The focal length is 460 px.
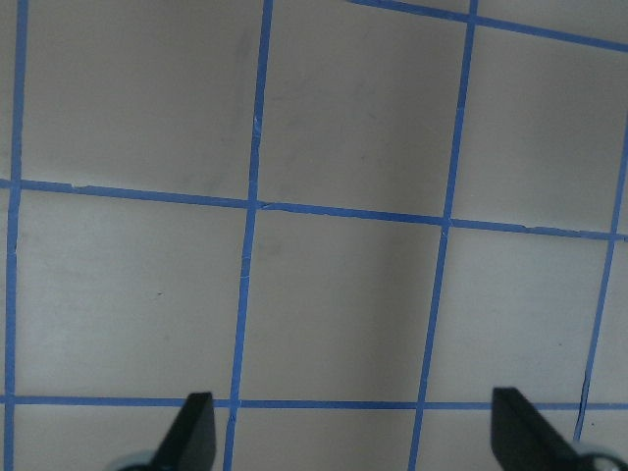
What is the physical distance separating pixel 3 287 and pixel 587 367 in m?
0.709

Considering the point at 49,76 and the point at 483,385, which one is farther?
the point at 483,385

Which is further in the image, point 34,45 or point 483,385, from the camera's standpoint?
point 483,385

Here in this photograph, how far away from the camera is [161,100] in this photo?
0.478 metres

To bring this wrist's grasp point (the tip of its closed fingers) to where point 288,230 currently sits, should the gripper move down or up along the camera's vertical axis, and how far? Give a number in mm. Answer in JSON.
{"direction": "up", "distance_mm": 66}

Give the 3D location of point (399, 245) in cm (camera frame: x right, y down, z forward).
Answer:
(10.0, 1.0, 54.1)

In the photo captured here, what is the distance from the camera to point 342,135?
0.514m

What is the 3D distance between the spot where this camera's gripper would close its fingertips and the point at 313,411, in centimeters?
41.6

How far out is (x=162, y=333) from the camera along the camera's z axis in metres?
0.506

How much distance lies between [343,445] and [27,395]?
36.3 cm

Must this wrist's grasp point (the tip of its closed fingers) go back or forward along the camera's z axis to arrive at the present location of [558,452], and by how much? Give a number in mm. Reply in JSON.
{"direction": "back", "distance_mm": 51}

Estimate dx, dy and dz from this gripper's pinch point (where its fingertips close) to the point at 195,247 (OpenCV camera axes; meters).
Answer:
(-0.144, -0.046, 0.342)

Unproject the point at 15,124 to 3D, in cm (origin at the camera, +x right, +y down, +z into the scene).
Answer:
(-30.1, -11.4, 45.5)

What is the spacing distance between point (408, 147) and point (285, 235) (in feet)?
0.577

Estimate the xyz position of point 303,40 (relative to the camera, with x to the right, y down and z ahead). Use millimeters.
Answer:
(-13, -213, 495)

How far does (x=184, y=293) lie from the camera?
506 mm

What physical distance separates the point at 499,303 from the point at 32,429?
1.837 feet

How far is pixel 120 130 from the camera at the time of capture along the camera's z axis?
475mm

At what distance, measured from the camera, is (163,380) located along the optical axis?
51.3 cm

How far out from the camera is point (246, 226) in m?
0.508

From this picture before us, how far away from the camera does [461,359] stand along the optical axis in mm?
572

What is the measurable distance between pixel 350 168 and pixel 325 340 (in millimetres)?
203

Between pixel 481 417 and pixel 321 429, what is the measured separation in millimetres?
210

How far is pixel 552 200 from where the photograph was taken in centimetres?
56.7
